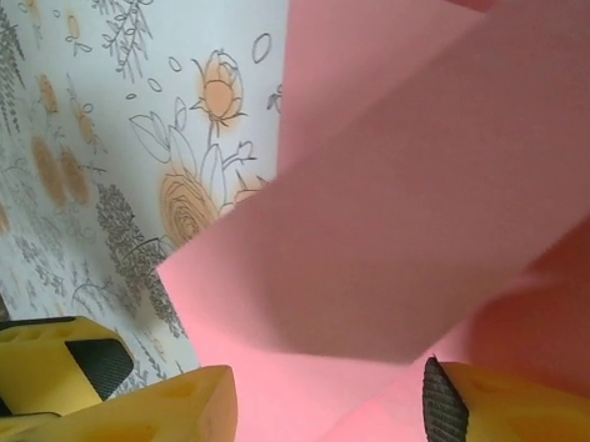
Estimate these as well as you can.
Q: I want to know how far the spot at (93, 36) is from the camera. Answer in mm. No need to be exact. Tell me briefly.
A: The distance between the lens and the spot at (93, 36) is 172 millimetres.
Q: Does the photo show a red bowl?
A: nope
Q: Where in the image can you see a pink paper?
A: (449, 214)
